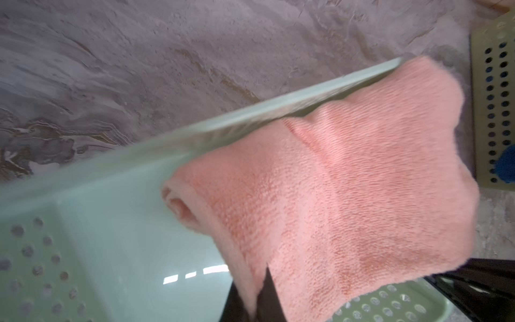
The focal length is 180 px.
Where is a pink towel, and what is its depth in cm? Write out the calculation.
Location: (342, 196)
Opposite edges: (300, 117), (376, 288)
Size in pixels = sqrt((376 - 300)**2 + (288 - 117)**2) = 187 px
True size ~ 16.1 cm
Distance from the camera = focal length * true size / size in pixels = 180 * 16.1 / 187 = 15.5 cm
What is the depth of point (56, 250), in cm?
14.8
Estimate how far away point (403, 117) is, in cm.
16.0
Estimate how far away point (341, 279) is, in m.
0.157
